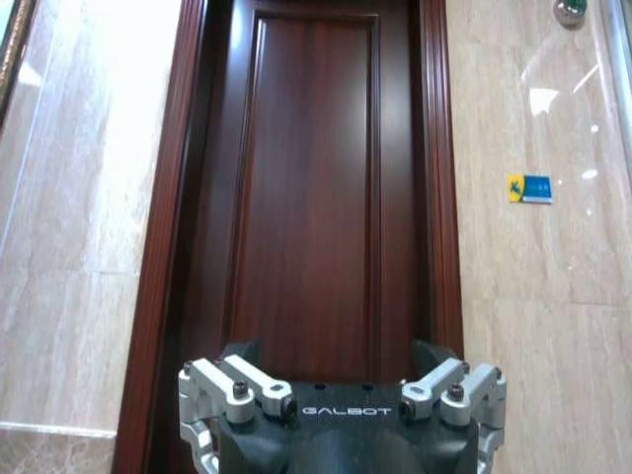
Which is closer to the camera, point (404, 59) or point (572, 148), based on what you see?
point (572, 148)

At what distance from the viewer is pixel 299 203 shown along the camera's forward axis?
0.977 metres

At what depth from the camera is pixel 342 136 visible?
1028 millimetres

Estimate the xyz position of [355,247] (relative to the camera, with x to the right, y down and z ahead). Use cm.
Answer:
(10.1, 2.0, 94.7)

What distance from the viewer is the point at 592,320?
798 millimetres

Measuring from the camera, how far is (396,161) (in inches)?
39.57

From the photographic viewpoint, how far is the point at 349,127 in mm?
1035

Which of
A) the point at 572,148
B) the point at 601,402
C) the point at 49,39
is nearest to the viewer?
the point at 601,402

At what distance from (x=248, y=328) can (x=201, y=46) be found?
2.161 ft

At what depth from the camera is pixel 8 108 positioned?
940 millimetres

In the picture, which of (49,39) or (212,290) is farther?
(49,39)

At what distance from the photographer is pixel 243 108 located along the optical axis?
1048 mm

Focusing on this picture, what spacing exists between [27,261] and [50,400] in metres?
0.290

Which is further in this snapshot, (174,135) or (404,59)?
(404,59)

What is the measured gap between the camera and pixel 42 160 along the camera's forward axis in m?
0.909

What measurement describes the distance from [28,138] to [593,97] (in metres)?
1.656

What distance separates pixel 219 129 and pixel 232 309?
438mm

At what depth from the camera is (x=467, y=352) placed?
2.572ft

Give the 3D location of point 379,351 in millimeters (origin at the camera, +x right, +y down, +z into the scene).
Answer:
(159, 232, 879)

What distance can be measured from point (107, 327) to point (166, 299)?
0.158 meters

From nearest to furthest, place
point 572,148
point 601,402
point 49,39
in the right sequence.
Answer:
point 601,402 < point 572,148 < point 49,39

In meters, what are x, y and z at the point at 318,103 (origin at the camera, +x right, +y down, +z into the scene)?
(-0.011, -0.332, 1.054)

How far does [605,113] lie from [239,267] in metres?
1.114
